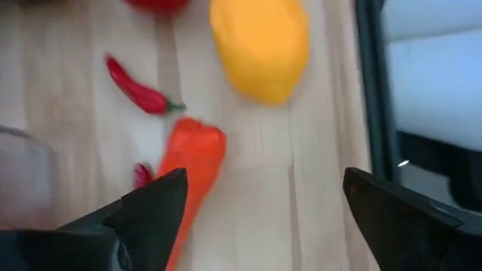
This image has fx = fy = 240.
Operator: Please identify which of the yellow lemon at x=259, y=45 and the red chili at x=139, y=89 is closest to the gripper fingertips.
Robot: The yellow lemon
